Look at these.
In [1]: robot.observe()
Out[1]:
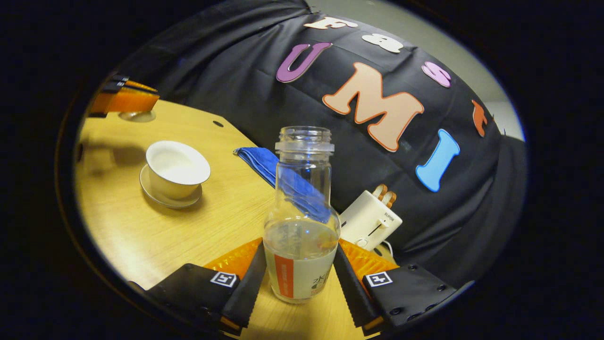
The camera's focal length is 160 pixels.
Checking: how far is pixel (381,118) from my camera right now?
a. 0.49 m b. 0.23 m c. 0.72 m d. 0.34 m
a.
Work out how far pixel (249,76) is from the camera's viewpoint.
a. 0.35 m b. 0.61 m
b.
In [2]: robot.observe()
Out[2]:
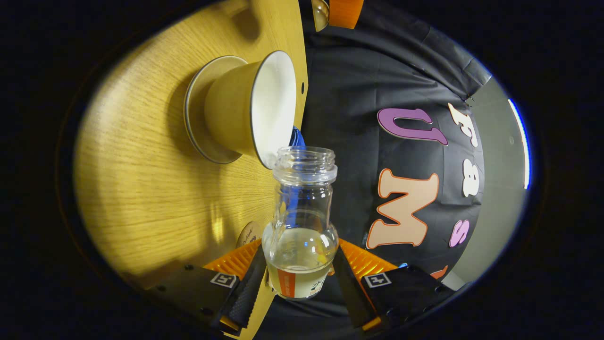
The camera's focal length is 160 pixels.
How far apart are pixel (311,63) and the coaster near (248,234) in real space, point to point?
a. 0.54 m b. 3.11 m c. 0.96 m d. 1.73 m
c.
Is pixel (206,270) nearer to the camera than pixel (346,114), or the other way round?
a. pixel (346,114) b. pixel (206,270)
b.
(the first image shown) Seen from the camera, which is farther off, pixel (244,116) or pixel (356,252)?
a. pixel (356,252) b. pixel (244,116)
b.
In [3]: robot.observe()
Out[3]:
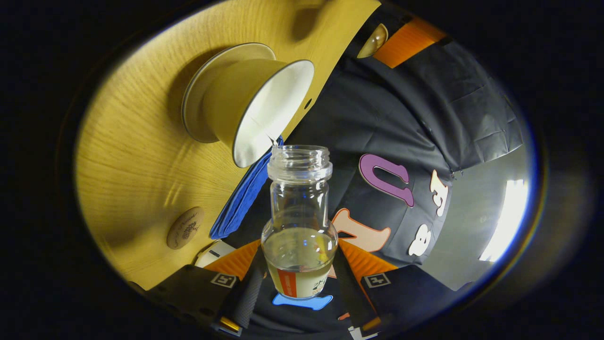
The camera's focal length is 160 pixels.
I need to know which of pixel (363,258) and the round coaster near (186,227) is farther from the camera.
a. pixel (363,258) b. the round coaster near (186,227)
b.
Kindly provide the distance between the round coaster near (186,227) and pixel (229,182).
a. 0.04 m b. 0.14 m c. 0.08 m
b.
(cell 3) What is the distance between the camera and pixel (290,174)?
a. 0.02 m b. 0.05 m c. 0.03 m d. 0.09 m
d.
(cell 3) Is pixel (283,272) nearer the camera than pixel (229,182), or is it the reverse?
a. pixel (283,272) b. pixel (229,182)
a.
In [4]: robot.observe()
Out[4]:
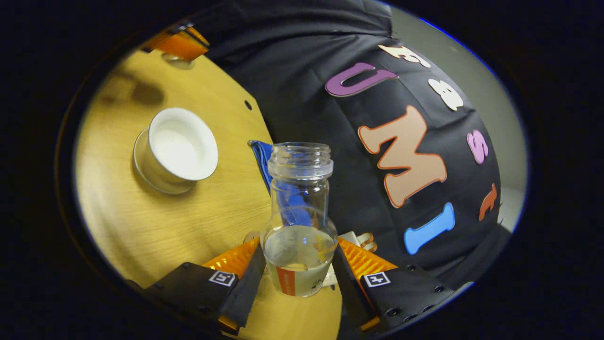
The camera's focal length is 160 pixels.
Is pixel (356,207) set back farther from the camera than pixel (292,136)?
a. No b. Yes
a.
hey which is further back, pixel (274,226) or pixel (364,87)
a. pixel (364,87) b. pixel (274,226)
a.
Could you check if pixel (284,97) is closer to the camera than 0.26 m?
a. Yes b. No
b.
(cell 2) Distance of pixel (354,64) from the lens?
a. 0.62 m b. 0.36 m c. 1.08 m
a.
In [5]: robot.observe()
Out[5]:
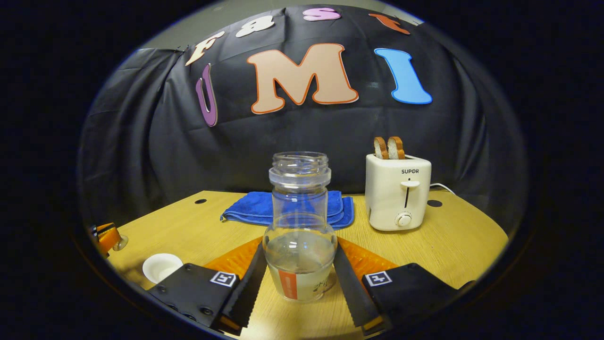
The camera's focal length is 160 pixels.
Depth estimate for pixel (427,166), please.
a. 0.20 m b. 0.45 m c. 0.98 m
a.
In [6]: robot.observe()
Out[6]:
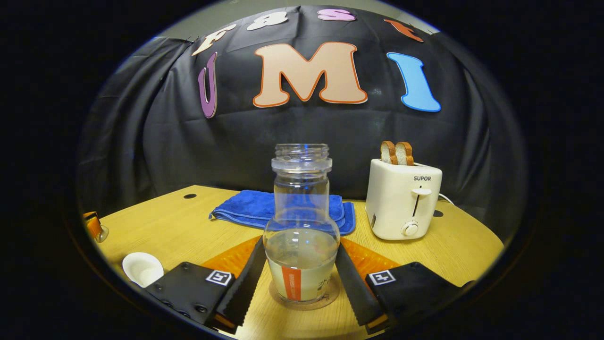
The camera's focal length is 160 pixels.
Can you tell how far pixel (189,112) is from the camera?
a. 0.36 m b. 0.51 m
b.
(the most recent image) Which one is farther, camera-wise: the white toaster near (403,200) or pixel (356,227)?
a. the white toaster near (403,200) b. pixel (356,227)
b.
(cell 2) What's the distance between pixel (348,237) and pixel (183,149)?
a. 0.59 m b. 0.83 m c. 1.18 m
a.
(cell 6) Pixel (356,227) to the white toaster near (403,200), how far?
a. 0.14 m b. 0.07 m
a.
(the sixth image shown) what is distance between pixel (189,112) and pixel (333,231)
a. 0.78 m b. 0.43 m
a.
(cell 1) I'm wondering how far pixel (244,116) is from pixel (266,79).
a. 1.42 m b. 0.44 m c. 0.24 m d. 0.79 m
c.
